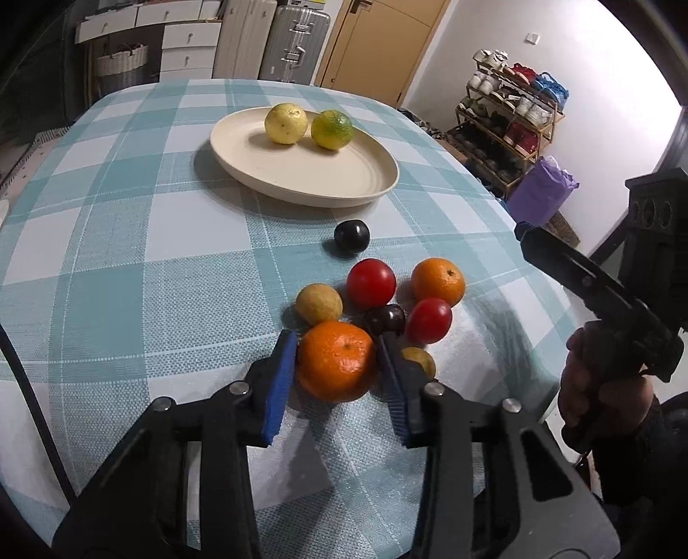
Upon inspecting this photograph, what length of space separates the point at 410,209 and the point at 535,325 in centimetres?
19.3

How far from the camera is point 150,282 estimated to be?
0.133 m

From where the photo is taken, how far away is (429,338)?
151mm

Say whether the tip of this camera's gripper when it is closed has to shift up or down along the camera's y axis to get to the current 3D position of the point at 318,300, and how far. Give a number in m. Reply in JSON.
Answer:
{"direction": "up", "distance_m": 0.018}

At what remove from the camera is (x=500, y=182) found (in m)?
1.374

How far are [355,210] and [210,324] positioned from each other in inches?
6.26

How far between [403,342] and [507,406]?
0.104 m

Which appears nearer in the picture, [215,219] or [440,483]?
[440,483]

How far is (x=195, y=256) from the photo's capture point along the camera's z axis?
0.155 m

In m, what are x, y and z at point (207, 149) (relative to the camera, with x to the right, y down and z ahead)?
(-0.136, -0.125, 0.234)

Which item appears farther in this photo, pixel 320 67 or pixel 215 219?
pixel 320 67

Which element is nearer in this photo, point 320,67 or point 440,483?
point 440,483

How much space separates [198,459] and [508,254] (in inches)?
14.62

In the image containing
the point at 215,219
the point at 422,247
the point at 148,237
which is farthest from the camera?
the point at 422,247

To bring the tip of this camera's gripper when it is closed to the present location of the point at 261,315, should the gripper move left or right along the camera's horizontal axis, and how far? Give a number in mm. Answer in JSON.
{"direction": "left", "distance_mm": 43}

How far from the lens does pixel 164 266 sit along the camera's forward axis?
0.142 meters

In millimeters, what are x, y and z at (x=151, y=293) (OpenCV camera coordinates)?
(-111, 14, 129)

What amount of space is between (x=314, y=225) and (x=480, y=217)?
0.255 metres

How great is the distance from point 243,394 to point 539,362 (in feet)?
0.868

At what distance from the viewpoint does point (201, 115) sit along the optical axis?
0.926ft

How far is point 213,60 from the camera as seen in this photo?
1.062 meters

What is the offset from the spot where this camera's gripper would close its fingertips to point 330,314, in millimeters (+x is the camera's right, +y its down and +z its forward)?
(-3, -11, 8)

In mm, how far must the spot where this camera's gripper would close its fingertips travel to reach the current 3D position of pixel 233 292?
68

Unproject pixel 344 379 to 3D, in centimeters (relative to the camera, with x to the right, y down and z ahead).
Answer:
(0.3, 4.7, 10.7)

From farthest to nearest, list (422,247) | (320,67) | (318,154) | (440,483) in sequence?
(320,67)
(318,154)
(422,247)
(440,483)

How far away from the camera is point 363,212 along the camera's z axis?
24.0 centimetres

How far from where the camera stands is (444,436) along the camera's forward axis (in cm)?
5.5
